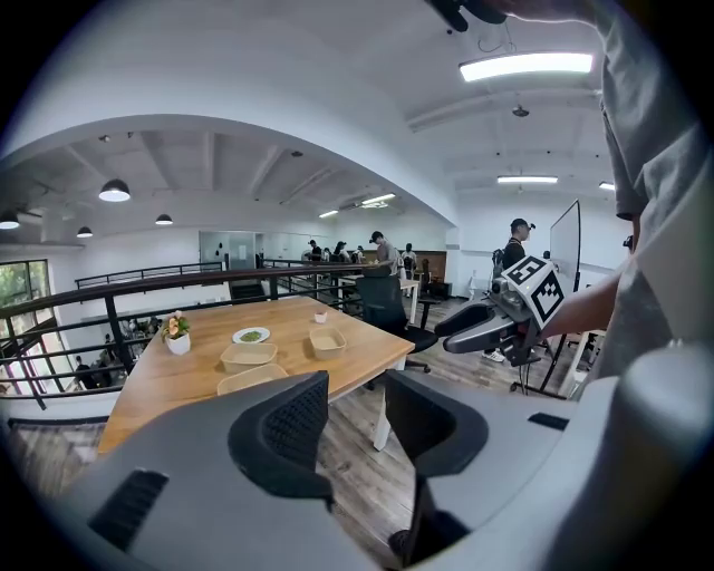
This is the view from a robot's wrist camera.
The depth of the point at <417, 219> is 5051 millimeters.
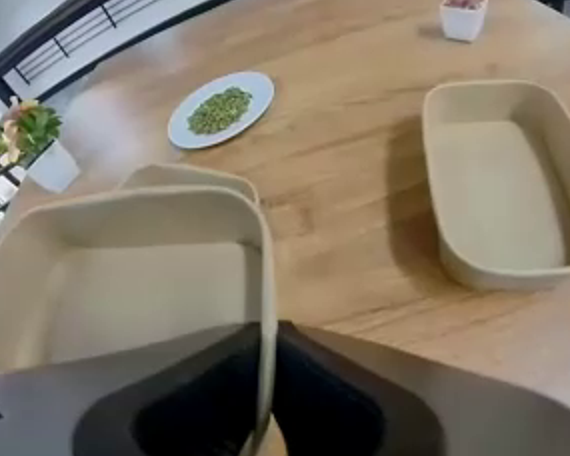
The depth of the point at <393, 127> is 277 millimeters.
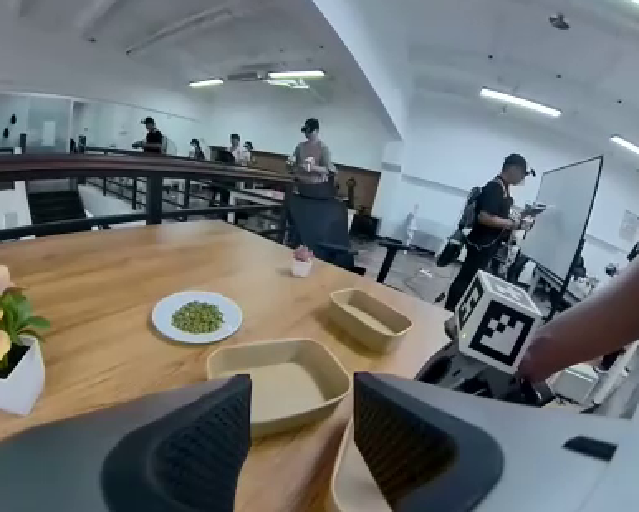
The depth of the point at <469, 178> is 4309 millimeters.
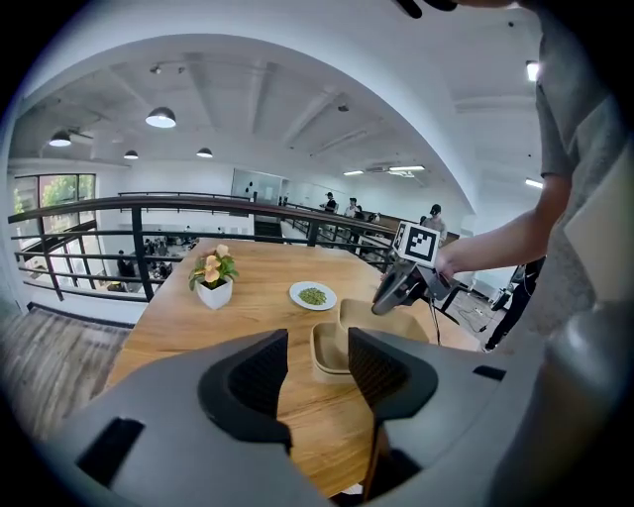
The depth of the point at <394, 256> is 300 millimeters.
